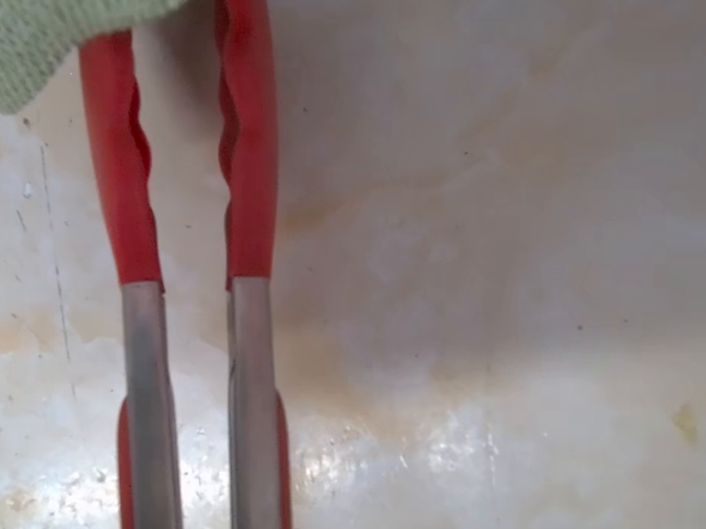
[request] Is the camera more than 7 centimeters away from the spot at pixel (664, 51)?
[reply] yes
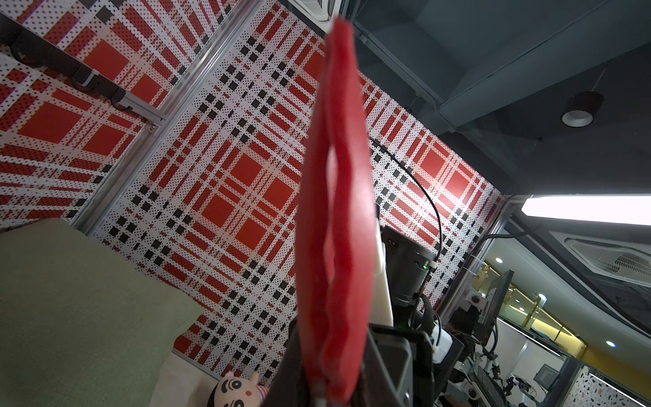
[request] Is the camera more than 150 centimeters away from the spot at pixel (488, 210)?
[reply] no
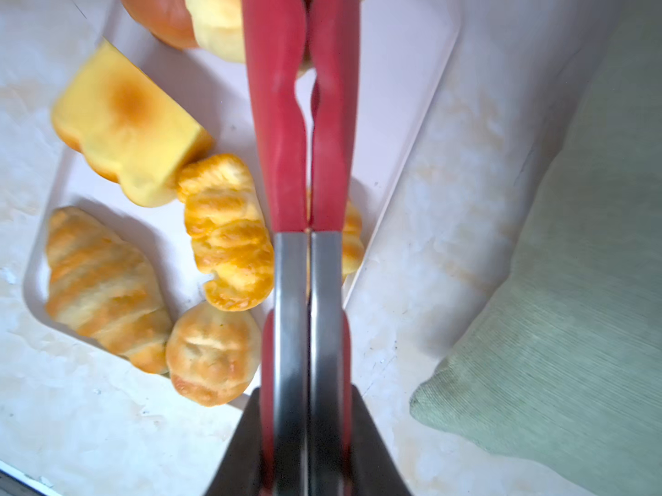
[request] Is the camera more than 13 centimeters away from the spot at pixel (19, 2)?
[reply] yes
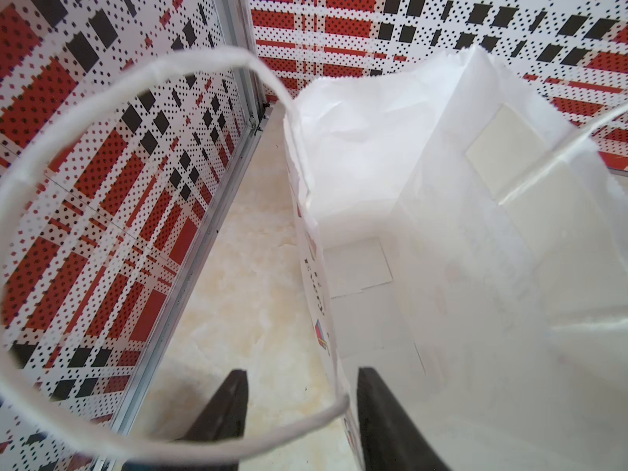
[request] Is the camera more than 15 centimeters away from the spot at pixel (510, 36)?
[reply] yes
